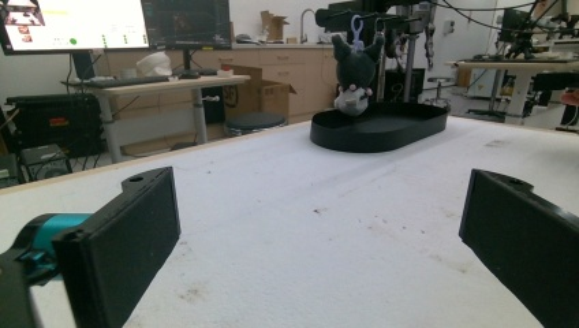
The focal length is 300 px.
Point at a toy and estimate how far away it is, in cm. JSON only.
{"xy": [357, 59], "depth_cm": 47.7}
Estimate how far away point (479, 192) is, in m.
0.089
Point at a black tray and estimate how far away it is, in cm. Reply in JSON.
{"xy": [361, 135], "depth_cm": 40.7}
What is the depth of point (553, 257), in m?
0.064
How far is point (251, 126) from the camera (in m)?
1.402
